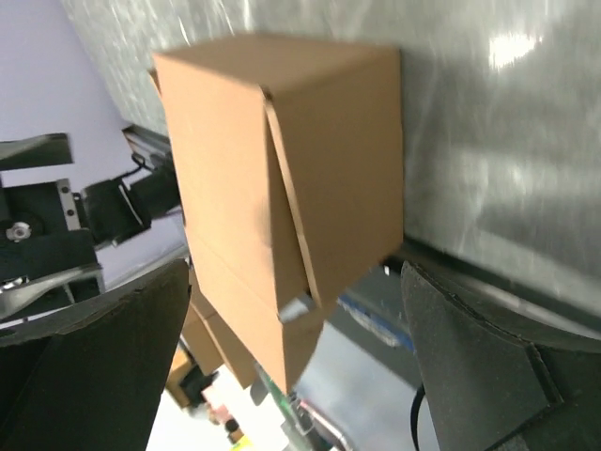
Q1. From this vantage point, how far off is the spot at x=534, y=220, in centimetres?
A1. 13.3 cm.

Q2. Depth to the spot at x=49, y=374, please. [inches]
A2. 2.8 in.

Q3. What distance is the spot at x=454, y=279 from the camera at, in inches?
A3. 7.3 in.

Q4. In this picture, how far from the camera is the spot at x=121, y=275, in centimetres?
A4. 83.0 cm.

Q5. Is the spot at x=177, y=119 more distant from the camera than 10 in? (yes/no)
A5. No.

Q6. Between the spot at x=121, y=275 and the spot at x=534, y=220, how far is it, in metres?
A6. 0.868 m.

